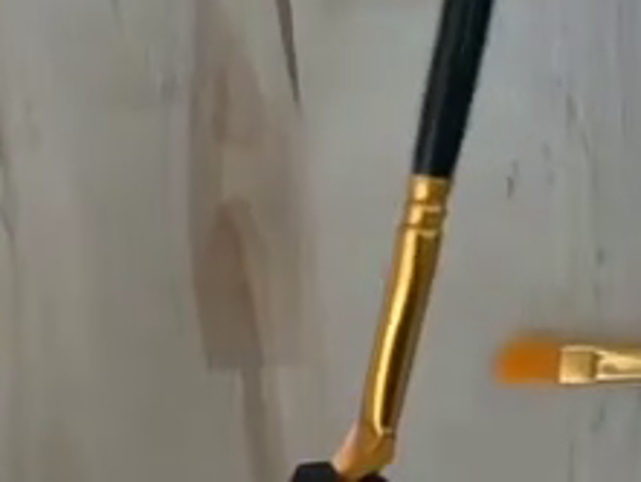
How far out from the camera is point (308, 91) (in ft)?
0.58

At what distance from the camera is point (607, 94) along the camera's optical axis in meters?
0.18

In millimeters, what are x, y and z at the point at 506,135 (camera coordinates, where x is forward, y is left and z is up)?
(178, -34, 19)

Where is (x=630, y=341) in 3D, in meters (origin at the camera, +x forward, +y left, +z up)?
(0.183, -0.059, -0.020)

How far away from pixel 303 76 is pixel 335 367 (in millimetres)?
55

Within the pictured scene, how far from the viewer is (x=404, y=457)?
0.18 meters

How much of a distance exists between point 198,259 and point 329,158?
3.1cm

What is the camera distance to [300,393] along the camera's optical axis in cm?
18.2

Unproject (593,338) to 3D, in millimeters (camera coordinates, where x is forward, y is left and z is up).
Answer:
(183, -52, -19)

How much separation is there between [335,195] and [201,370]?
4.2cm

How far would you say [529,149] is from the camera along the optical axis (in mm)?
179

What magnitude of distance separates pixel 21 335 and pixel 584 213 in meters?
0.11

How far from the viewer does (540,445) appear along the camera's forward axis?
18.5 cm

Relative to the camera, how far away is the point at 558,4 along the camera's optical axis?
17.6cm

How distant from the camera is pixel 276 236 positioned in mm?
179

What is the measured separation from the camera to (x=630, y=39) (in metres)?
0.18
